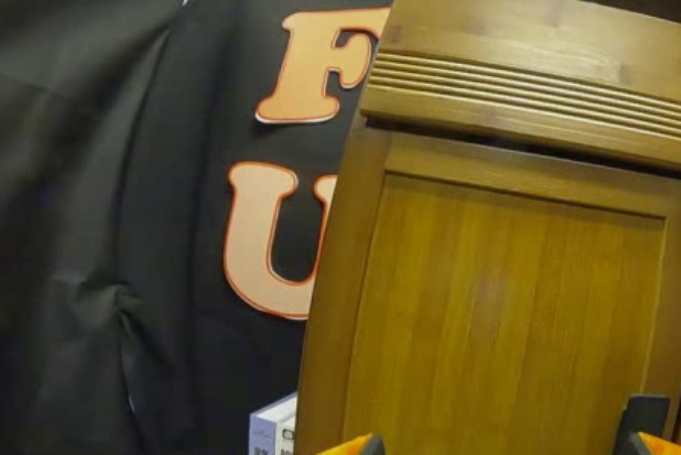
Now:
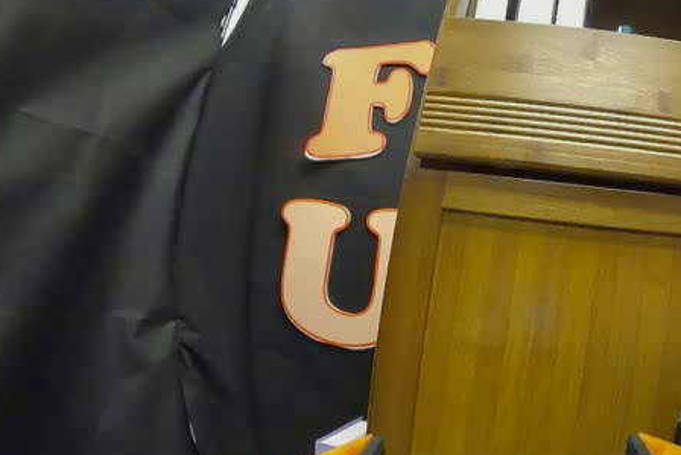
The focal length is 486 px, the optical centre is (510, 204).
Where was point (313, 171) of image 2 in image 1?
[264, 133]
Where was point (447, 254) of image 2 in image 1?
[387, 220]
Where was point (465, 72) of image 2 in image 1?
[420, 31]
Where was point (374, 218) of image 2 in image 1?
[321, 184]
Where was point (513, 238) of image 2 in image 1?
[457, 206]
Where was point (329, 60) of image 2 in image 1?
[288, 22]
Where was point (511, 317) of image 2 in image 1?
[451, 289]
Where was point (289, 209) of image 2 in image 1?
[236, 172]
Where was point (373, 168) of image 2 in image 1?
[323, 132]
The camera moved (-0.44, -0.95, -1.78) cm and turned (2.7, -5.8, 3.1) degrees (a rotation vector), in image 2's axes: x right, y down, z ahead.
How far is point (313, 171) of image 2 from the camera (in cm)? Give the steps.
Match in image 1: (264, 133)
Lens distortion: too large to triangulate
Depth by eye ≈ 91.3 cm
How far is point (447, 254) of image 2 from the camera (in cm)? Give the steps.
Match in image 1: (387, 220)
Lens distortion: too large to triangulate
Depth by eye ≈ 35.2 cm
